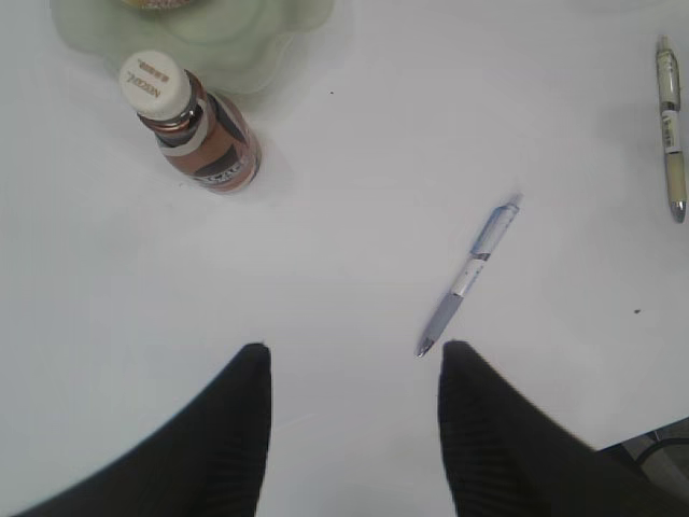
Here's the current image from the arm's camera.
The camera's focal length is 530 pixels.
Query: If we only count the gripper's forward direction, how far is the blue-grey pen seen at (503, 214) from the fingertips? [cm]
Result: I'd say 29.1 centimetres.
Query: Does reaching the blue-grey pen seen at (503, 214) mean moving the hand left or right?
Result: Right, no doubt.
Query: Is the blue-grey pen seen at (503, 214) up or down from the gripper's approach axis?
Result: Go down.
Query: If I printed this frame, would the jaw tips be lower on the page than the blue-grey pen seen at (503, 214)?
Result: Yes.
